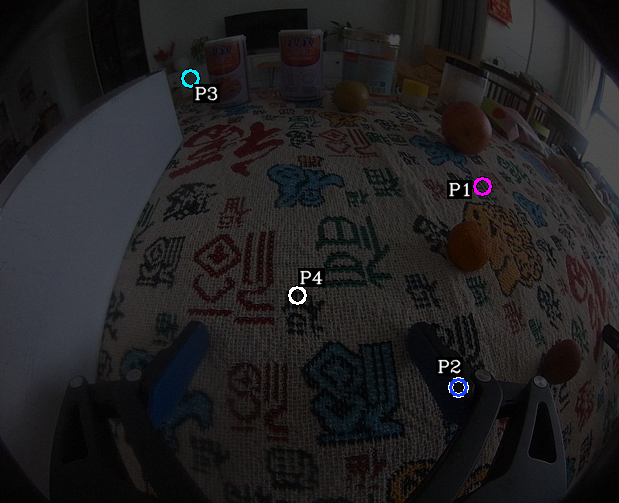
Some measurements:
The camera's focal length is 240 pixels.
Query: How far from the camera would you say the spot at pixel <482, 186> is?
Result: 7.6 inches.
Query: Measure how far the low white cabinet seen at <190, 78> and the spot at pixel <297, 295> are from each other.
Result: 115.8 inches.
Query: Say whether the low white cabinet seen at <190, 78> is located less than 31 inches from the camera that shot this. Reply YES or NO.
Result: NO.
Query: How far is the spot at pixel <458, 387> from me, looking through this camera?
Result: 2.4 inches.
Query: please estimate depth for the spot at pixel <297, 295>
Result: 5.0 inches.
